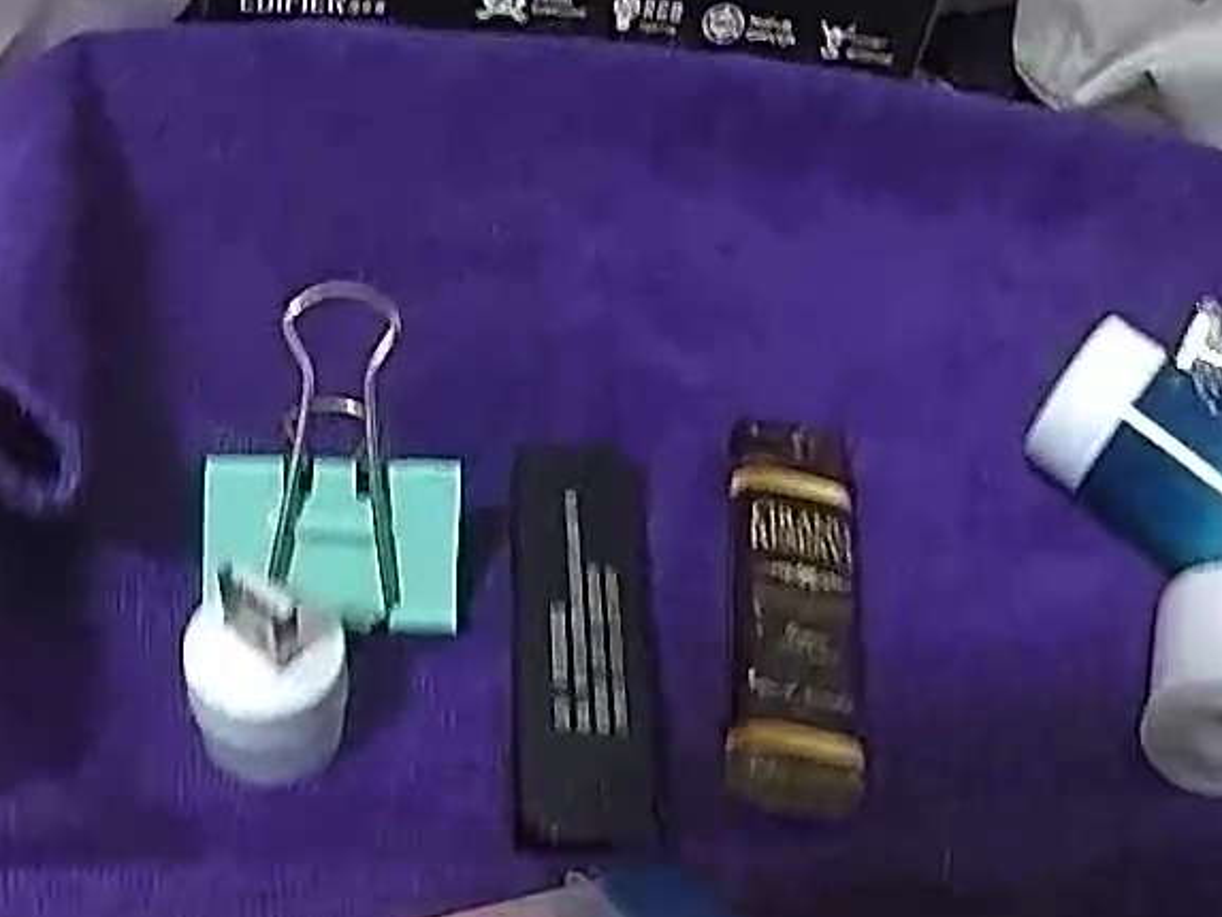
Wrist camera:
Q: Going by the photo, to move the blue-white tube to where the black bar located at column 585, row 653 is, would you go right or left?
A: Left.
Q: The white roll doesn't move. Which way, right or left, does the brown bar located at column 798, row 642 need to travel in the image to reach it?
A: Right.
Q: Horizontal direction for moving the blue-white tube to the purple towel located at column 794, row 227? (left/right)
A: Left.
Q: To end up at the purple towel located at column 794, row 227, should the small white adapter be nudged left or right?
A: Right.
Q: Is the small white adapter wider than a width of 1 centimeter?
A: Yep.
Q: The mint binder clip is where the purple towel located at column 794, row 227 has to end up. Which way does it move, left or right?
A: Left.
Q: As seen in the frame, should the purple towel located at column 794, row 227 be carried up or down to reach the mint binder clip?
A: Down.
